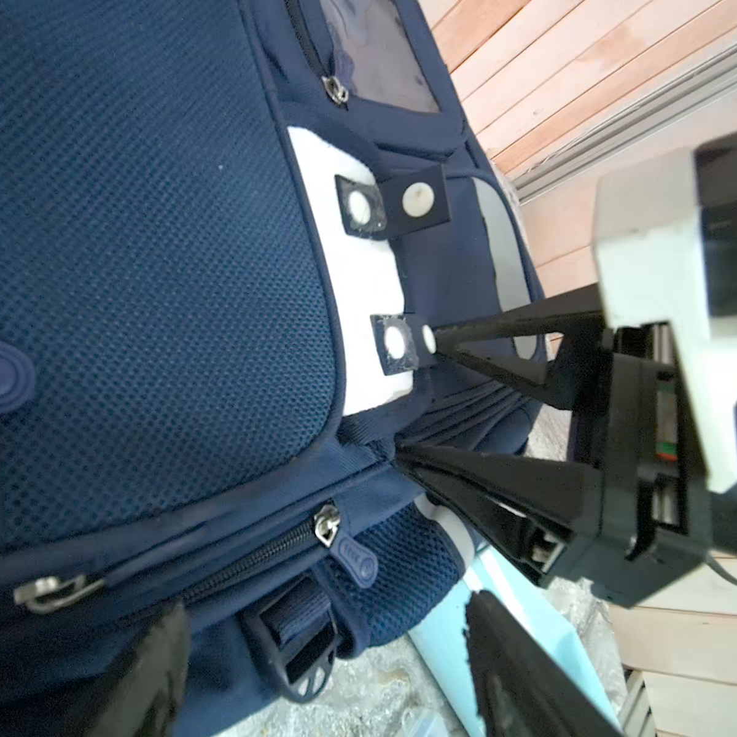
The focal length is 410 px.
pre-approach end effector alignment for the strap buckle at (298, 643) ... 0.3 inches left / 1.7 inches down
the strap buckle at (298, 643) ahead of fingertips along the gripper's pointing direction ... 0.8 inches
